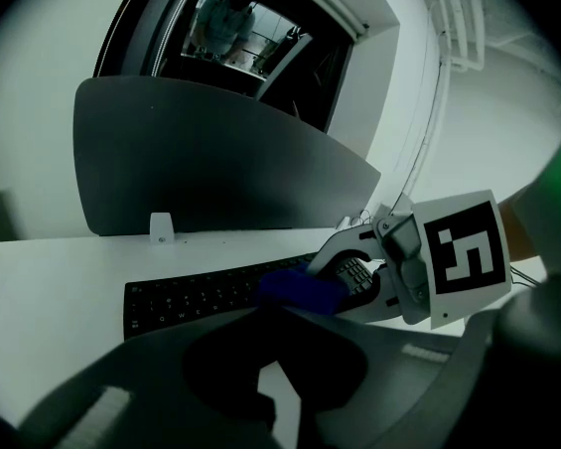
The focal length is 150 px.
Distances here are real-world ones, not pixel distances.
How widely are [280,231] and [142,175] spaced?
1.053 feet

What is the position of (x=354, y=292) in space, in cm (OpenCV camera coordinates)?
(14.4, 12.8, 25.5)

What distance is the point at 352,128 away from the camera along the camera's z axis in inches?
22.48

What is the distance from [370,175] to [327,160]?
0.255m

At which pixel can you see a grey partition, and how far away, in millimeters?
(214, 160), 218 millimeters

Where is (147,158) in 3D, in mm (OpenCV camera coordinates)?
(-184, -97, 158)

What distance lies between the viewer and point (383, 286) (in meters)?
0.123

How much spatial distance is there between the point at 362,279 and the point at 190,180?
38.6cm

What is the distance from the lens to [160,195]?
0.638ft

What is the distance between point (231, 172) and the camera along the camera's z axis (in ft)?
0.803

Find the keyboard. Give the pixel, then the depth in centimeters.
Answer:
[205,298], 14.8 centimeters

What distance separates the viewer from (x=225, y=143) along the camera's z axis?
213mm

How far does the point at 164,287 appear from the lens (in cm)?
13.5

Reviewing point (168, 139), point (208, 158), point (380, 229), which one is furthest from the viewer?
point (208, 158)

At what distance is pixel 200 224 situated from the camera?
264mm

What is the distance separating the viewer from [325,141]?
31.3 centimetres

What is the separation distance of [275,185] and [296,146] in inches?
3.51

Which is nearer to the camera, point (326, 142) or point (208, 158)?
point (208, 158)

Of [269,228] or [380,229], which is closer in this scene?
[380,229]
